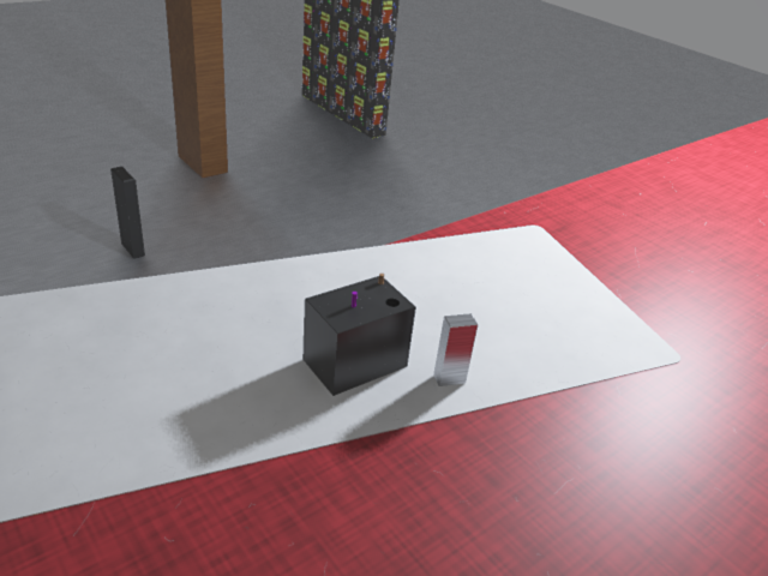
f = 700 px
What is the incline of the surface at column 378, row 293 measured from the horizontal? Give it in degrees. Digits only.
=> 0
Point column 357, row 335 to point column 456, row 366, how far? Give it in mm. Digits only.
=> 99
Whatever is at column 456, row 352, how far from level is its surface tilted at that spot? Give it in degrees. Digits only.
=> 90
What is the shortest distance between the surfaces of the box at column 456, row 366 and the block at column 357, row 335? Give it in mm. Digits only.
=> 25
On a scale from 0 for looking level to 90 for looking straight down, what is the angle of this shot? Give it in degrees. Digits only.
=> 35
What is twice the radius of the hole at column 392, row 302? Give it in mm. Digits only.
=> 13
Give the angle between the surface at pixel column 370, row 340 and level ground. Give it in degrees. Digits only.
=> 90
